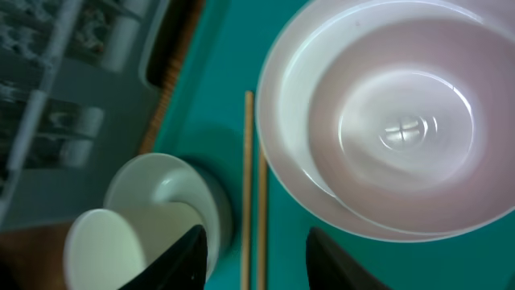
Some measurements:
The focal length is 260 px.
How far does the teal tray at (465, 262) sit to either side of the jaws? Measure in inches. Right: 5.6 inches
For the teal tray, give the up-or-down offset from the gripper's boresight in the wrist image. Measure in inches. Down: 2.9 inches
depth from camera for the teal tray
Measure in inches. ~6.8 inches
